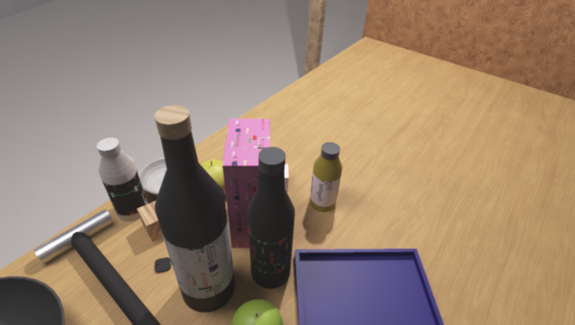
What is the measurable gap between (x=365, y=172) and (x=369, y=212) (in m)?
0.103

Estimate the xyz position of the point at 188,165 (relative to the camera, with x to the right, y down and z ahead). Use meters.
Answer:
(-0.095, 0.003, 0.345)

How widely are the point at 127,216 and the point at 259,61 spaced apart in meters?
1.940

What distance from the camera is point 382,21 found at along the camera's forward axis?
1167 millimetres

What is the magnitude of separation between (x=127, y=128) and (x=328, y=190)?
1487 millimetres

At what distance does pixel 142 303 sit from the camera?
477 millimetres

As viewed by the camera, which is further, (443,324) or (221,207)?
(443,324)

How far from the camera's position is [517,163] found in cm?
75.5

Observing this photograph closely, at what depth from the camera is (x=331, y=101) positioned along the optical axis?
2.991ft

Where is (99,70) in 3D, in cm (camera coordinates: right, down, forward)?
(-116.5, -57.3, 221.6)

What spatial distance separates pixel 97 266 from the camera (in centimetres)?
51.1

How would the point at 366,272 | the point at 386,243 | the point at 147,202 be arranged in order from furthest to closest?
the point at 147,202
the point at 386,243
the point at 366,272

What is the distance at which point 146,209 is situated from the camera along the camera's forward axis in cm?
57.1

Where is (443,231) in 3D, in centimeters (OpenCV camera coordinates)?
(26.8, 11.8, 61.3)

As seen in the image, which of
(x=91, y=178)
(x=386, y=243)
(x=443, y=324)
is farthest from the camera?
(x=91, y=178)

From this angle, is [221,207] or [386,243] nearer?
[221,207]

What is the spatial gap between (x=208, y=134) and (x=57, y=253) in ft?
4.153

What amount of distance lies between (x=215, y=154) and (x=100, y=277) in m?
0.318

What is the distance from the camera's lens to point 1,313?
18.27 inches

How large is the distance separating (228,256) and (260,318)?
8.4 cm

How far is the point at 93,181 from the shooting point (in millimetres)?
1502

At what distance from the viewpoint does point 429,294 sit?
50.8 centimetres

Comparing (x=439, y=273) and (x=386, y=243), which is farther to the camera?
(x=386, y=243)
